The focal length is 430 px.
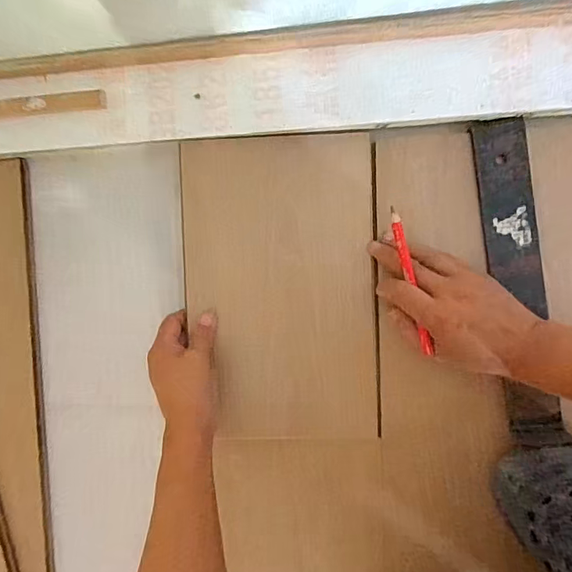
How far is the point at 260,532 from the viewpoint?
1.637 ft

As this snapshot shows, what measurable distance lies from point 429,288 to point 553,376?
124mm

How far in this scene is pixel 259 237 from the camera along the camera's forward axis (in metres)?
0.464

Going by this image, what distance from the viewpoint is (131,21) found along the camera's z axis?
377mm

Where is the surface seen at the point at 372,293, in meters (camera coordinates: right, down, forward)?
(0.092, 0.008, 0.458)

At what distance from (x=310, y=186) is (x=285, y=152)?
0.150 ft

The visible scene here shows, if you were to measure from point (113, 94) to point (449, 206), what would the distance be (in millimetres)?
372

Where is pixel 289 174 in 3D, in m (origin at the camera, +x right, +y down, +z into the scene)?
(0.003, -0.121, 0.460)

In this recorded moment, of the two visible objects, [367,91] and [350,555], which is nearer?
[367,91]

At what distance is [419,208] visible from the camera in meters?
0.452

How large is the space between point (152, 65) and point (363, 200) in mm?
263

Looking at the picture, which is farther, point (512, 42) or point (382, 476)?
point (382, 476)

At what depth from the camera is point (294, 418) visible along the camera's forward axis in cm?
47.2

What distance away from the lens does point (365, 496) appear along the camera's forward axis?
18.80 inches

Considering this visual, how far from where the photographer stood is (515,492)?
41.1cm

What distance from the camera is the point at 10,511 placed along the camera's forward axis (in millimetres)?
544

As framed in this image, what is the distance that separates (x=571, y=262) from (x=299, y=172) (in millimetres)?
293

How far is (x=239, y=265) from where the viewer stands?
465 millimetres

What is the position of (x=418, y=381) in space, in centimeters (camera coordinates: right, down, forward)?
(14.3, 10.3, 46.5)

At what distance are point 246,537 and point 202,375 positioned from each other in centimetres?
22.5

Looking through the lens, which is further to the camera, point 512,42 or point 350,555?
point 350,555
